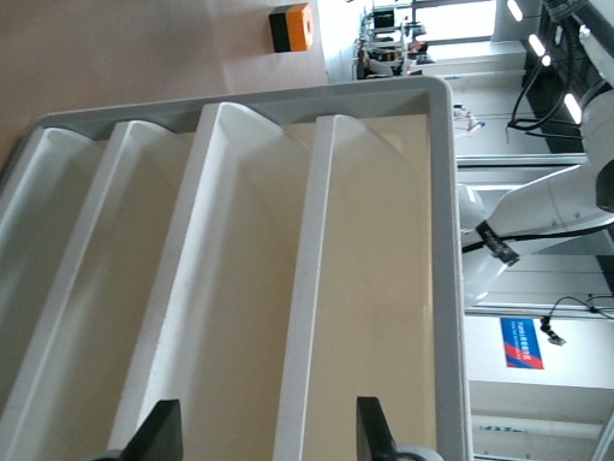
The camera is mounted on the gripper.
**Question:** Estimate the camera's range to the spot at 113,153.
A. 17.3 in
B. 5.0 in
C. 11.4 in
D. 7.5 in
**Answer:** C.

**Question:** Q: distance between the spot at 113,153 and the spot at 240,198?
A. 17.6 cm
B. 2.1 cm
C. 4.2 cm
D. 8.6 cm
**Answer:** D.

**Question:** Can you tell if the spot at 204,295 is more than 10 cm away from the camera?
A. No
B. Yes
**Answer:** B.

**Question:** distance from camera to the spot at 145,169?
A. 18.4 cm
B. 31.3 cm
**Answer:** B.

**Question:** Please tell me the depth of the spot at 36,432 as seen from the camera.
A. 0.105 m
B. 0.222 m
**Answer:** B.

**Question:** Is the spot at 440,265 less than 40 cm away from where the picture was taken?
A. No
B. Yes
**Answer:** B.

